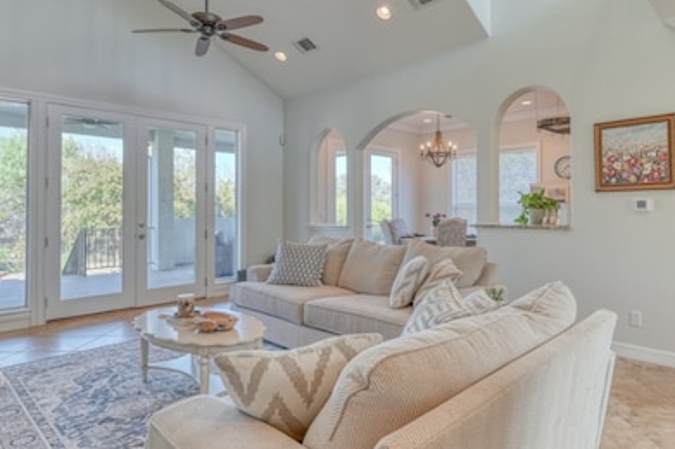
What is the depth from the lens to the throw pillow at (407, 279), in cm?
369.5
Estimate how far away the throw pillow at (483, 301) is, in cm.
187.3
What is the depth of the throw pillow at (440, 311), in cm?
192.8
